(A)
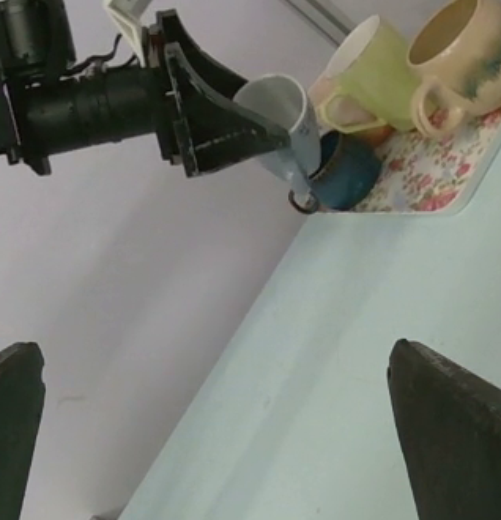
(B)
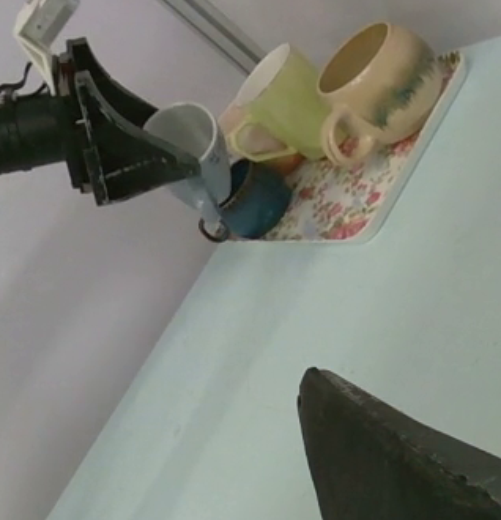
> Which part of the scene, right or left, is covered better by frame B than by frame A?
right
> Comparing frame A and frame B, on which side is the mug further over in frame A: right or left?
right
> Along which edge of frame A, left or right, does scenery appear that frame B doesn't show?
left
